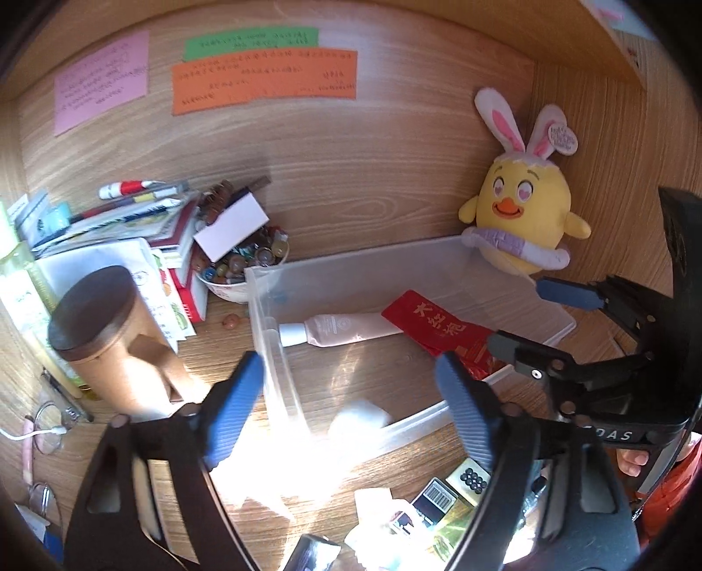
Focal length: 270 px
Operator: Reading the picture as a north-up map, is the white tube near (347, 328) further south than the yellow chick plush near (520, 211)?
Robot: Yes
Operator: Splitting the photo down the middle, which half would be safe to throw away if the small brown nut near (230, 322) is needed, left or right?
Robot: Right
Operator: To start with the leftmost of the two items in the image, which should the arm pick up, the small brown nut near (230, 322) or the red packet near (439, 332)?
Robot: The small brown nut
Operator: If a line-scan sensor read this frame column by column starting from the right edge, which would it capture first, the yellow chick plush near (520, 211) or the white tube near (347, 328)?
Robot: The yellow chick plush
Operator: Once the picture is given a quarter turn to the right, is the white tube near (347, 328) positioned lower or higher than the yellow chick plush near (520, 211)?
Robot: Higher
